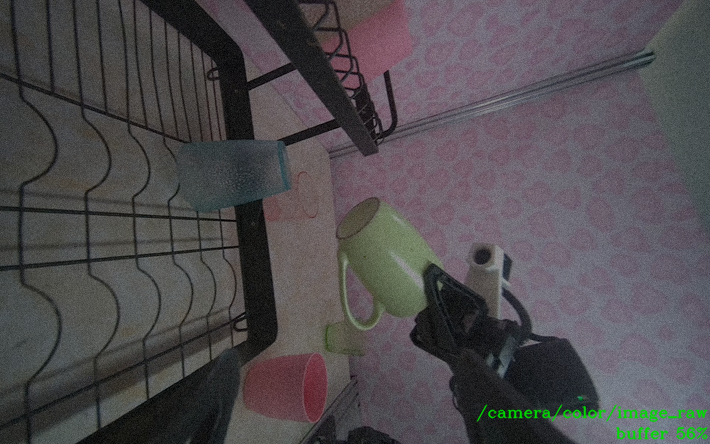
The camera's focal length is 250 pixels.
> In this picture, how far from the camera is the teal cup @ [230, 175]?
Seen from the camera, the teal cup @ [230, 175] lies at a depth of 281 mm.
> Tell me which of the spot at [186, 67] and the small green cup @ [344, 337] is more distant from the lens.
Of the spot at [186, 67] and the small green cup @ [344, 337], the camera is farther from the small green cup @ [344, 337].
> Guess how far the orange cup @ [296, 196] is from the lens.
The estimated depth of the orange cup @ [296, 196] from the camera is 426 mm.
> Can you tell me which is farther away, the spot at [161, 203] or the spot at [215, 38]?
Between the spot at [161, 203] and the spot at [215, 38], the more distant from the lens is the spot at [215, 38].
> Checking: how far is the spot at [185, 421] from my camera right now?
The z-distance from the camera to the spot at [185, 421] is 65 mm.
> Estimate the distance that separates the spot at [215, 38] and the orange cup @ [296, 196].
As the crow flies, the spot at [215, 38] to the orange cup @ [296, 196] is 237 mm.
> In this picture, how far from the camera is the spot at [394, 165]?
The distance between the lens and the spot at [394, 165] is 887 mm.
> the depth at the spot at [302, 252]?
Seen from the camera, the spot at [302, 252] lies at a depth of 596 mm.
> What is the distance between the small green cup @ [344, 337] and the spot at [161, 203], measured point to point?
The small green cup @ [344, 337] and the spot at [161, 203] sit about 478 mm from each other.
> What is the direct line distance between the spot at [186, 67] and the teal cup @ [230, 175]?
distance from the spot at [186, 67] to the teal cup @ [230, 175] is roughly 195 mm
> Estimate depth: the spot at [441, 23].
The distance between the lens and the spot at [441, 23] is 552 mm.
